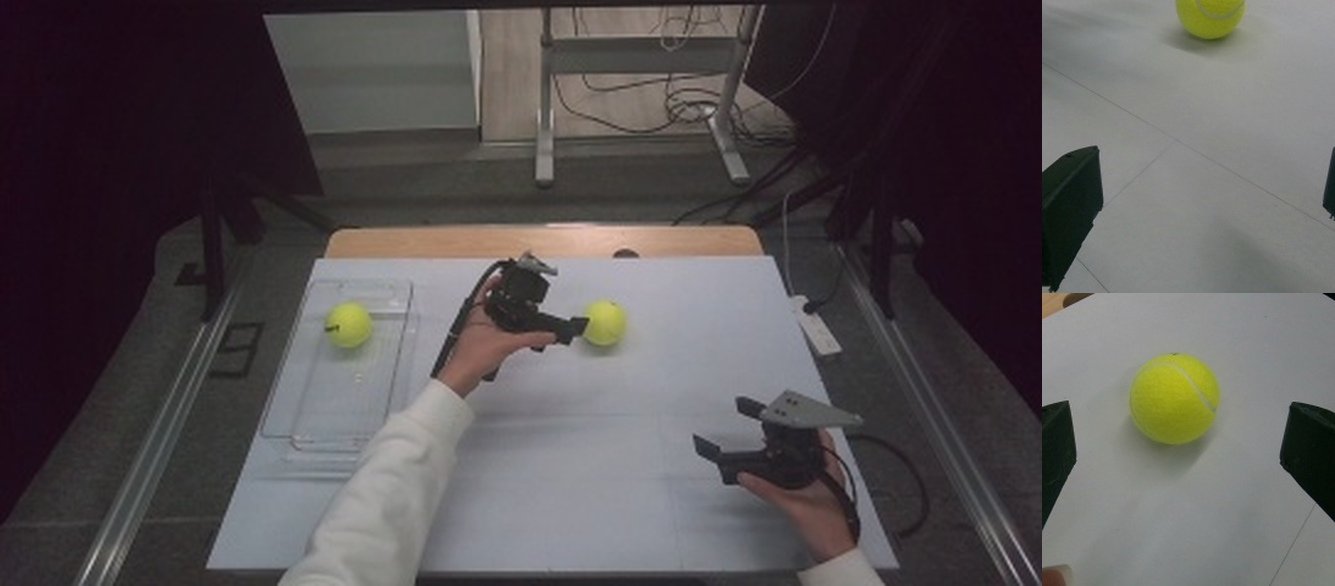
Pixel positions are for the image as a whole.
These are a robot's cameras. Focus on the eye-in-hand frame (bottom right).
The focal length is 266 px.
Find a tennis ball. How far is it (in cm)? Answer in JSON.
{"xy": [1175, 398], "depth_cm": 16.9}
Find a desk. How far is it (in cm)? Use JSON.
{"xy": [1159, 525], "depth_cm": 18.5}
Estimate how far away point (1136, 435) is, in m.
0.22
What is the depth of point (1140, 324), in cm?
27.7
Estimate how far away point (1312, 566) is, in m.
0.19
